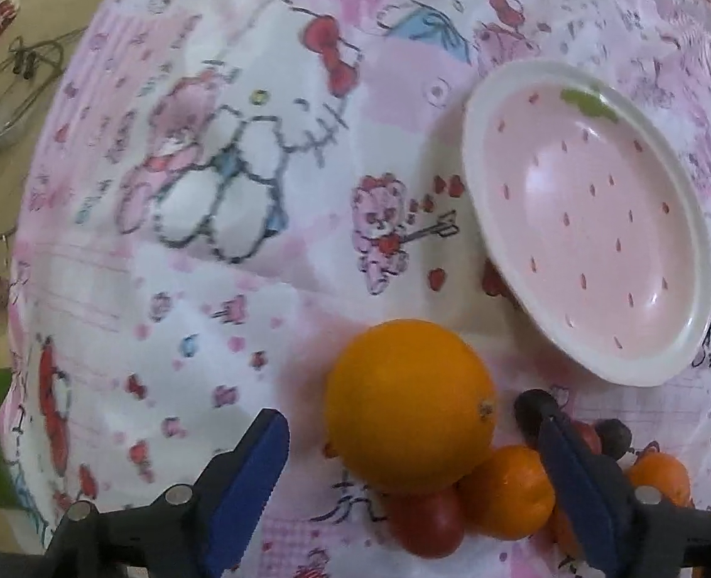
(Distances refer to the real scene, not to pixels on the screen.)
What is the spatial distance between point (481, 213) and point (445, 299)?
0.04 metres

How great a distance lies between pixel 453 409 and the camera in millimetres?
112

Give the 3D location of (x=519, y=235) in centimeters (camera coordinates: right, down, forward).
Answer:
(8.1, -2.8, 18.0)

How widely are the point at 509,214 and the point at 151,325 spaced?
168mm

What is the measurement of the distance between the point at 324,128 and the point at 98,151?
12.3cm

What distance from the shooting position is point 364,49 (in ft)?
0.59

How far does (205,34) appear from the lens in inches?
6.46

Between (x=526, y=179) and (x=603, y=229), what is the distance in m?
0.06

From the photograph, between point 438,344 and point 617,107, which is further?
point 617,107

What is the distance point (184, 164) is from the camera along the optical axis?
144mm

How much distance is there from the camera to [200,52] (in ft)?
0.52

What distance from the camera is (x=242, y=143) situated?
14.3cm

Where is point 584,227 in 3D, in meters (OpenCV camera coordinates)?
(0.130, -0.038, 0.193)

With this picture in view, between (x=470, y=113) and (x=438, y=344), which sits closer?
(x=438, y=344)

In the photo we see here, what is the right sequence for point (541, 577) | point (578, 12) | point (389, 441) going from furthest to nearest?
1. point (578, 12)
2. point (541, 577)
3. point (389, 441)

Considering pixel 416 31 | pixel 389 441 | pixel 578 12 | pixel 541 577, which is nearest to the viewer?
pixel 389 441

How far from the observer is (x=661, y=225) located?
0.20 meters

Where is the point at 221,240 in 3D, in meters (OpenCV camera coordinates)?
(-0.051, -0.018, 0.140)

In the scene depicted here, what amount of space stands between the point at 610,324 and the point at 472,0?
23.2 cm

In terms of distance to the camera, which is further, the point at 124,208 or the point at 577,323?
the point at 577,323

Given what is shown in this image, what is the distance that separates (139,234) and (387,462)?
12.4 cm

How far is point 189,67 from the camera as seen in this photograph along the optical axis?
6.21 inches

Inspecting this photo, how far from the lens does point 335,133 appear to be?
0.16 meters
